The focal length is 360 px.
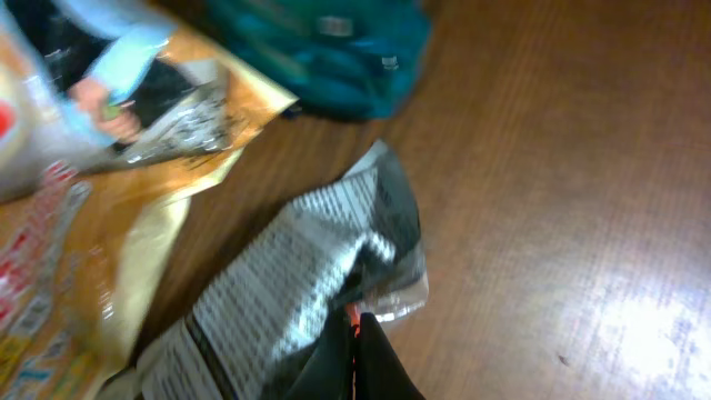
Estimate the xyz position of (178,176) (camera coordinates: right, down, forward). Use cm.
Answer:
(-5.5, -0.7, 11.3)

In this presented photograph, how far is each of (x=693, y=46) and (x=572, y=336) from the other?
4.65 inches

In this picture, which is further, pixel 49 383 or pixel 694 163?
pixel 694 163

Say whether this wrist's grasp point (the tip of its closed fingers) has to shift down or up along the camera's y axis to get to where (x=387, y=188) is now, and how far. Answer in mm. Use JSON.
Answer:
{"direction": "up", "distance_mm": 38}

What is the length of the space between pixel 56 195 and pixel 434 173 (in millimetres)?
119

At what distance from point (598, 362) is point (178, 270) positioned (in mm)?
136

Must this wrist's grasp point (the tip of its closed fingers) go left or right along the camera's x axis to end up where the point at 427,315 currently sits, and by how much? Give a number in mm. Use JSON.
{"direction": "right", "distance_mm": 24}

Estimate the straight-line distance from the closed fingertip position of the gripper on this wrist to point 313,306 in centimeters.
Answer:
1.4

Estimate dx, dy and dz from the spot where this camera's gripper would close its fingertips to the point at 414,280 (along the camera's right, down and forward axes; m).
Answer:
(0.020, -0.009, 0.021)

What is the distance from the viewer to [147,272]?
10.9 centimetres

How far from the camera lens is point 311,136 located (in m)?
0.130

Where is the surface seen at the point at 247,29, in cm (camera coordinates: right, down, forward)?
(-3.4, -5.5, 11.7)

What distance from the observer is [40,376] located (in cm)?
10.1

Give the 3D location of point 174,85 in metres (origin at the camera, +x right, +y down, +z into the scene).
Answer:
(-0.055, -0.035, 0.110)

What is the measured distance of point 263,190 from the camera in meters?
0.125

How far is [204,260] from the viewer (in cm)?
12.0

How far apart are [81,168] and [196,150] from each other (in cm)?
3.3

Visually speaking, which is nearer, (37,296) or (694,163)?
(37,296)

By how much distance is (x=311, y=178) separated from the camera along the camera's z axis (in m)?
0.126

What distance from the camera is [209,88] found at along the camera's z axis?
4.46 inches

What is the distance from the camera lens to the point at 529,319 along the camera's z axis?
0.370 feet

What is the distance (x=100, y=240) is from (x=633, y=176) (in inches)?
6.83

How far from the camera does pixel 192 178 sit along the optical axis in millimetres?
114

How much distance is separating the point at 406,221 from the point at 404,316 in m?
0.030
